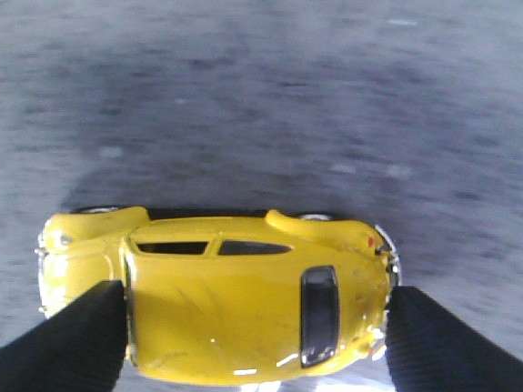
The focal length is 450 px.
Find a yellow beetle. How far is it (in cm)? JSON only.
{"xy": [255, 297], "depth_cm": 11.0}
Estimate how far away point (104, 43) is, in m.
0.143
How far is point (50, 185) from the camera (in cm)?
15.3
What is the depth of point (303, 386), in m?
0.151
